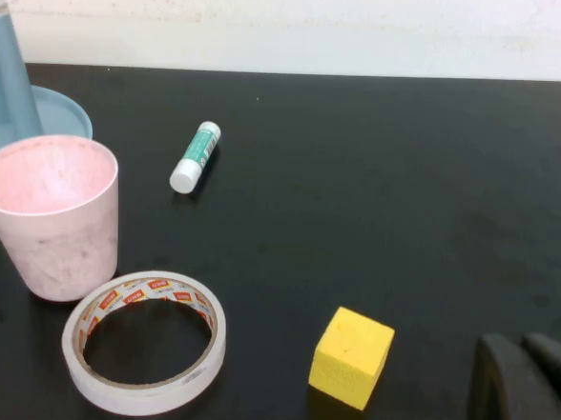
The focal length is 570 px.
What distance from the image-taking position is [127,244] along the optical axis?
406 millimetres

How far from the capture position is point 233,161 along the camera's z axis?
0.484m

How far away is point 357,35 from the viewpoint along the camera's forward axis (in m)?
0.600

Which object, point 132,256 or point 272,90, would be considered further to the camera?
point 272,90

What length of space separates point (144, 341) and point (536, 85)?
49.0cm

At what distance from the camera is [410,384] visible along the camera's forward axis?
0.334 metres

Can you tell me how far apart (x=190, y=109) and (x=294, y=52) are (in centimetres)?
13.8

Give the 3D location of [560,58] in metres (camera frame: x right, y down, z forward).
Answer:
(0.299, -0.162, 0.623)

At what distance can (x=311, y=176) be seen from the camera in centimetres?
47.4

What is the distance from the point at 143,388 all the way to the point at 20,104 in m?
0.240

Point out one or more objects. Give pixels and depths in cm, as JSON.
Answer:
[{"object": "cup", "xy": [53, 214], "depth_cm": 31.1}, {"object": "yellow cube", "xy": [351, 357], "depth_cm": 30.3}]

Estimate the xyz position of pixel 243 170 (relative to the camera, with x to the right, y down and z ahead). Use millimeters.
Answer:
(-30, -33, 476)

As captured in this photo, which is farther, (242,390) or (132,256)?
(132,256)

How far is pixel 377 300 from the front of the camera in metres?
0.379

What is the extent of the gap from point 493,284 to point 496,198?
3.80 inches

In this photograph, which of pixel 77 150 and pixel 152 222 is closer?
pixel 77 150

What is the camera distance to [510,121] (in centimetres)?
55.6

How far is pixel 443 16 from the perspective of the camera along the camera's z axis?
0.593 meters
